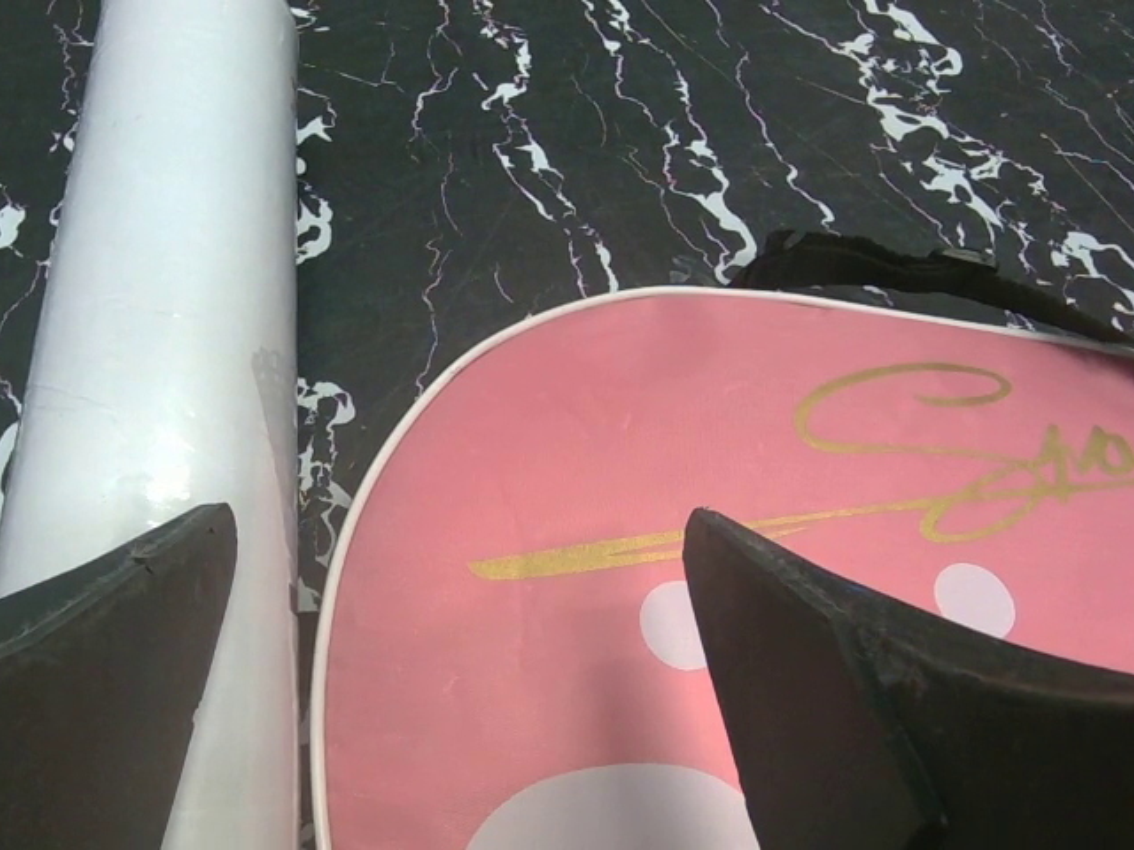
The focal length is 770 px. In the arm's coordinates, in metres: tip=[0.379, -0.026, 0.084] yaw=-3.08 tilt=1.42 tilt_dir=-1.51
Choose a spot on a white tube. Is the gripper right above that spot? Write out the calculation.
White tube: at (156, 425)
Spot straight below the gripper: (453, 586)
Offset right in the image ~ -0.067 m
Offset up in the image ~ 0.026 m
Image right, in the arm's axes = (cos(yaw), sin(yaw)) = (cos(-3.08), sin(-3.08)) = (-0.998, -0.062)
Image up, in the arm's axes = (-sin(yaw), cos(yaw)) = (0.062, -0.998)
Move = offset right * image right + offset up * image up = -0.067 * (-0.998, -0.062) + 0.026 * (0.062, -0.998) = (0.068, -0.022) m
New position = tip + move = (0.379, -0.026) + (0.068, -0.022) = (0.447, -0.048) m
Length of the move = sqrt(0.068**2 + (-0.022)**2) = 0.071 m
Lined up (within 0.02 m)? 0.071 >= 0.02, so no
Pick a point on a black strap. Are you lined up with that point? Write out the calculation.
Black strap: at (805, 257)
Spot straight below the gripper: (453, 586)
Offset right in the image ~ 0.119 m
Offset up in the image ~ 0.124 m
Image right, in the arm's axes = (cos(yaw), sin(yaw)) = (cos(-3.08), sin(-3.08)) = (-0.998, -0.062)
Image up, in the arm's axes = (-sin(yaw), cos(yaw)) = (0.062, -0.998)
Move = offset right * image right + offset up * image up = 0.119 * (-0.998, -0.062) + 0.124 * (0.062, -0.998) = (-0.111, -0.131) m
New position = tip + move = (0.379, -0.026) + (-0.111, -0.131) = (0.268, -0.157) m
Length of the move = sqrt((-0.111)**2 + (-0.131)**2) = 0.172 m
Lined up (within 0.02 m)? 0.172 >= 0.02, so no
